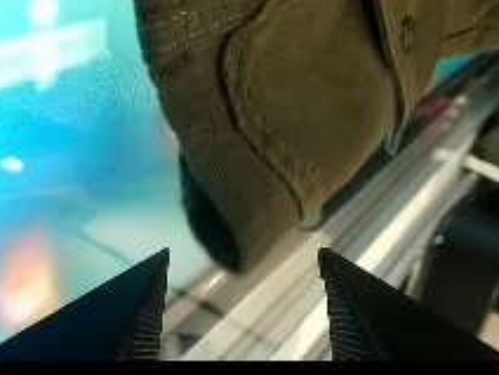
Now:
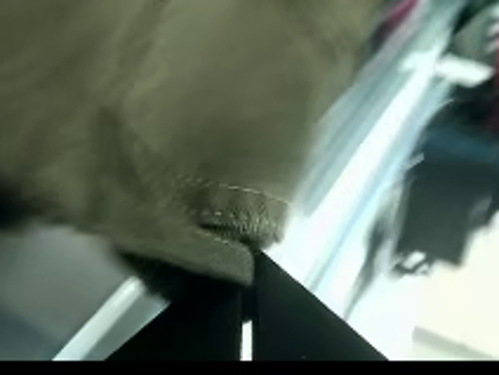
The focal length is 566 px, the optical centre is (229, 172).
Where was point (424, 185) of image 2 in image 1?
[444, 264]
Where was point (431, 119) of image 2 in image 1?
[455, 207]
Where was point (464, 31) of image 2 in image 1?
[491, 135]
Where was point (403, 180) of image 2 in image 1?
[425, 256]
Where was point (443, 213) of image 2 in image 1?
[459, 293]
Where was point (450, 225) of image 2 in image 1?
[464, 305]
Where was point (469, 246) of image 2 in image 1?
[480, 328]
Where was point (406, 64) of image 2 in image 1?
[439, 154]
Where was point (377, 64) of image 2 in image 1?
[415, 148]
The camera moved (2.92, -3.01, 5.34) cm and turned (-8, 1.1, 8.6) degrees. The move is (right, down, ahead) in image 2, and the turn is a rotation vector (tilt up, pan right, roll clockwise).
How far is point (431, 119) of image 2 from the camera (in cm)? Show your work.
Same point in image 1: (455, 207)
Lens distortion: small
With the camera's turn undone = (455, 207) rotated by (8, -1.1, -8.6) degrees = (440, 95)
Disparity in y = 95 - 119 = -24 px
Pixels from centre = 95 - 172 = -77 px
Depth = (focal length * move down - pixels from centre * move ahead) / disparity = (566 * (-3.01) - (-77) * 5.34) / (-24) = (-1703.66 - (-411.18)) / (-24) = -1292.48 / (-24) = 53.9 cm
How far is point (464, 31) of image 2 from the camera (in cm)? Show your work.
Same point in image 1: (491, 135)
Lens distortion: small
With the camera's turn undone = (491, 135) rotated by (8, -1.1, -8.6) degrees = (469, 16)
Disparity in y = 16 - 31 = -15 px
Pixels from centre = 16 - 172 = -156 px
Depth = (focal length * move down - pixels from centre * move ahead) / disparity = (566 * (-3.01) - (-156) * 5.34) / (-15) = (-1703.66 - (-833.04)) / (-15) = -870.62 / (-15) = 58.0 cm
